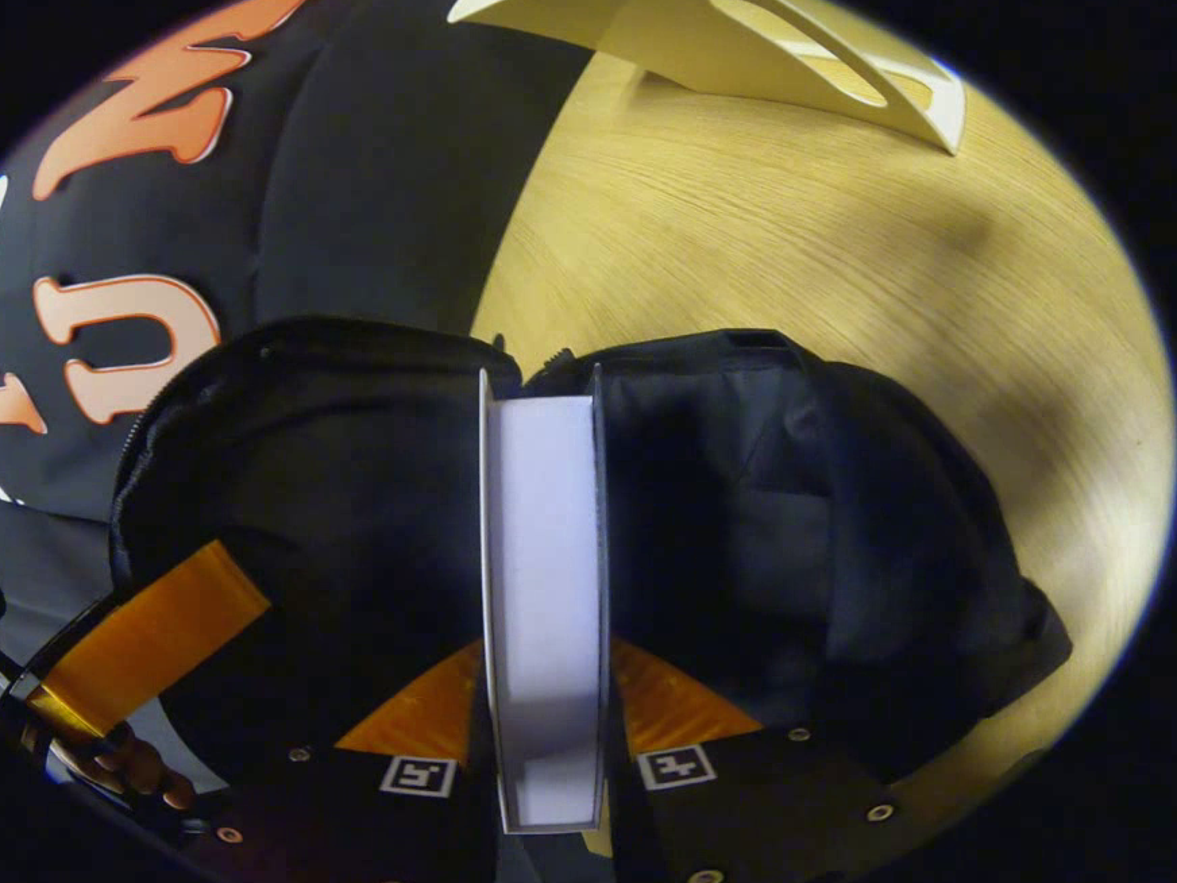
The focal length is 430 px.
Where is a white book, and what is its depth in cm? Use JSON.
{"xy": [544, 570], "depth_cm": 11.7}
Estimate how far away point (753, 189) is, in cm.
18.1
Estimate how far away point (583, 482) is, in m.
0.12
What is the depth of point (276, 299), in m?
0.45
